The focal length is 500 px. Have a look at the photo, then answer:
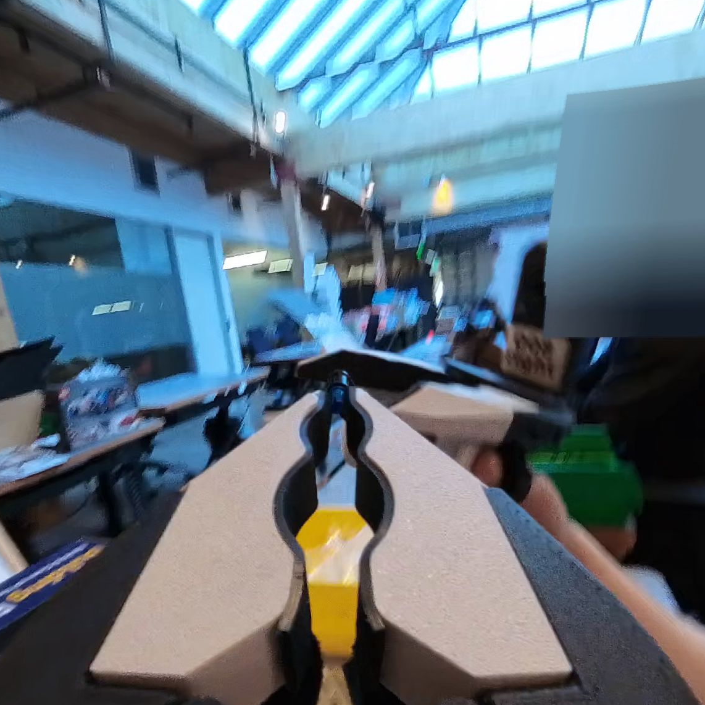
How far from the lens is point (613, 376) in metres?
1.051

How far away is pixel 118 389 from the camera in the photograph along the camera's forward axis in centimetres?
220.6

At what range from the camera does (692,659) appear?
11.19 inches

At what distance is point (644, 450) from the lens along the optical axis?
3.462ft

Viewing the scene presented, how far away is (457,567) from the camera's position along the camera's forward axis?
0.074 meters

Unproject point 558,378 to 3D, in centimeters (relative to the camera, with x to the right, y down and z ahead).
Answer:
(11.8, 2.2, 28.8)

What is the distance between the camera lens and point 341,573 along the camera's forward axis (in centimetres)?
61.2

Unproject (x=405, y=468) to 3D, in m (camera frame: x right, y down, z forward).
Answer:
(0.011, 0.026, 0.099)

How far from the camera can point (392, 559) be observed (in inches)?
2.96

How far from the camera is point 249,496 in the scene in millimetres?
90

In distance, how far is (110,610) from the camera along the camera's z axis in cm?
6.6

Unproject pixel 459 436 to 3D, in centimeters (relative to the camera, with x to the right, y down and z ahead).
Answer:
(4.3, 3.7, 19.3)
